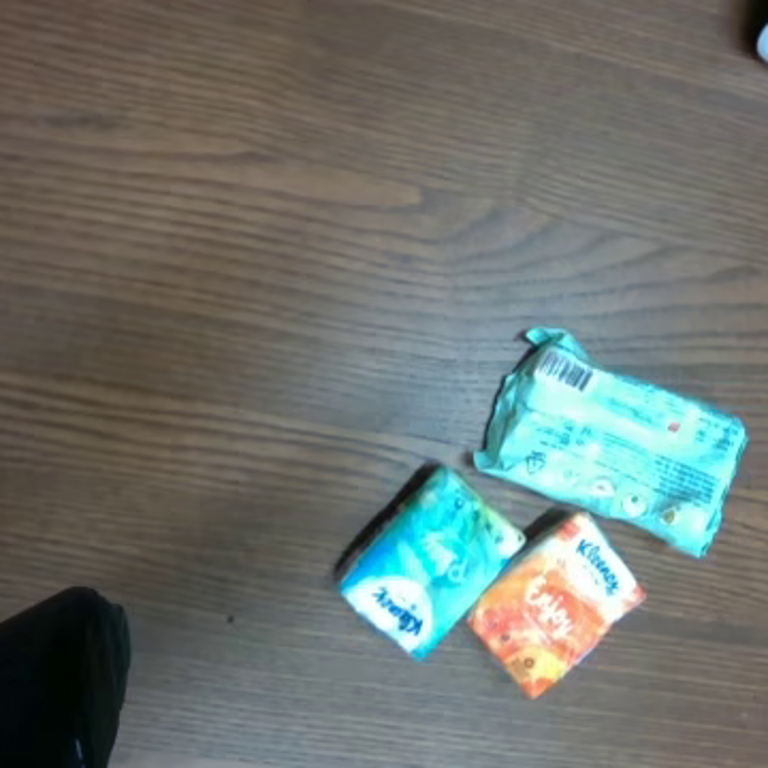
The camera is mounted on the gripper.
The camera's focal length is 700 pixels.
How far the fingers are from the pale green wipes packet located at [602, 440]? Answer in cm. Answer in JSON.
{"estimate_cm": 24.6}
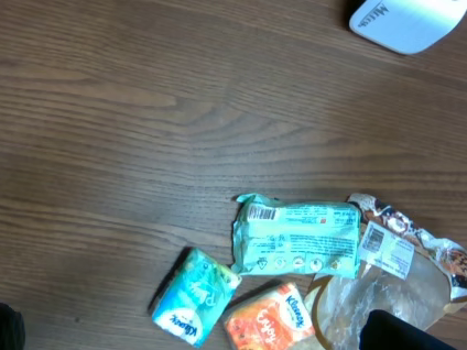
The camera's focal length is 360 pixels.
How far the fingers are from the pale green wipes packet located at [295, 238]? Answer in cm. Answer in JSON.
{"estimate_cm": 25.6}
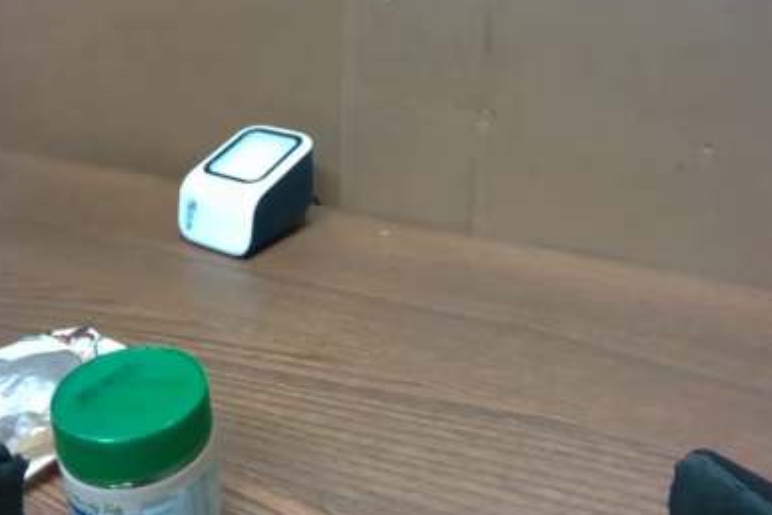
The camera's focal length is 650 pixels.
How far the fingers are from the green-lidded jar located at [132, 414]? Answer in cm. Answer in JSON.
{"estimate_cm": 19.8}
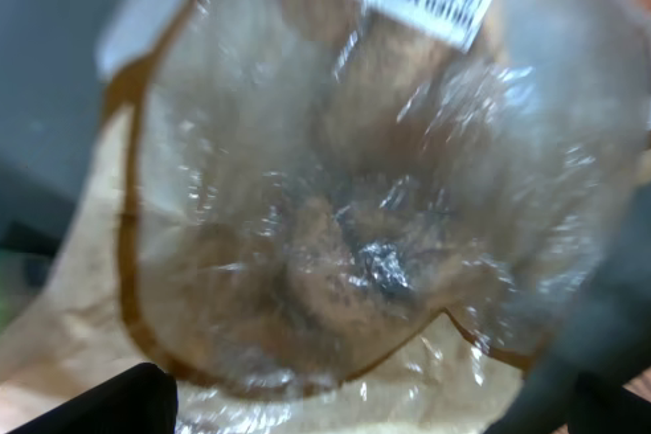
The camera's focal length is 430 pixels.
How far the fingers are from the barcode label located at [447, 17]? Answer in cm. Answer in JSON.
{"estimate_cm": 8.3}
